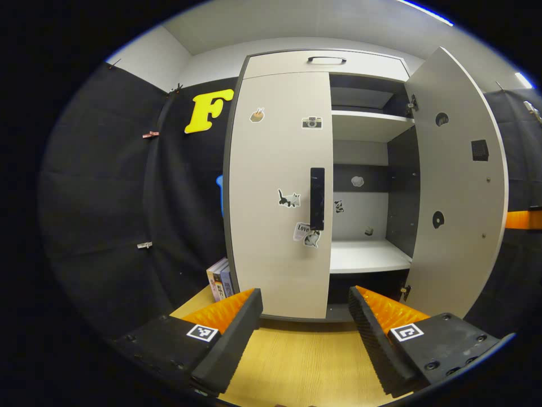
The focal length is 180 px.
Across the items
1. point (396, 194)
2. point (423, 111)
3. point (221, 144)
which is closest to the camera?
point (423, 111)

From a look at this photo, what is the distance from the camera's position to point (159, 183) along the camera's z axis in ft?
3.005

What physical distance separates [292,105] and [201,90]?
2.838 feet

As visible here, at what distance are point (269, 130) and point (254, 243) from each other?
321mm

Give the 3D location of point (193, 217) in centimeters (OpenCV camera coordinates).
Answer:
(-43.1, 8.4, 93.8)

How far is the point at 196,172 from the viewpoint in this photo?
2.996 ft

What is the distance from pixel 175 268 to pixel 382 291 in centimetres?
112.6

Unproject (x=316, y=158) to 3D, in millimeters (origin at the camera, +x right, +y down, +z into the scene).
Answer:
(101, -118, 392)

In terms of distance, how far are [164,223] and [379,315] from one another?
1.119 m

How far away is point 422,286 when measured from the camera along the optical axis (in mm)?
282

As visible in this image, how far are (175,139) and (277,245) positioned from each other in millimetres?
924

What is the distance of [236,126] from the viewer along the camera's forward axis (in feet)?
1.436

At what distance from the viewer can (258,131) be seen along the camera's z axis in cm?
42.4

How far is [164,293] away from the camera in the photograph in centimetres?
90.6

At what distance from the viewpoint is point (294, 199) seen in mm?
412

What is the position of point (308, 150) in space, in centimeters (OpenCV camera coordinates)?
(8.3, -14.0, 39.5)

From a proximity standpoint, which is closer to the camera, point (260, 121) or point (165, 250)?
point (260, 121)

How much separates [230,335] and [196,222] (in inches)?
37.48

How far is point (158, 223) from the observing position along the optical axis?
928mm

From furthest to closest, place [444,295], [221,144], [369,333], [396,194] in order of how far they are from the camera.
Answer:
[221,144] → [396,194] → [444,295] → [369,333]

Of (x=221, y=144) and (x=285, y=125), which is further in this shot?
(x=221, y=144)

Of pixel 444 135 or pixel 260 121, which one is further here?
pixel 260 121

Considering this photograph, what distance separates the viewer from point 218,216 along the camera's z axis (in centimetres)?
92.2
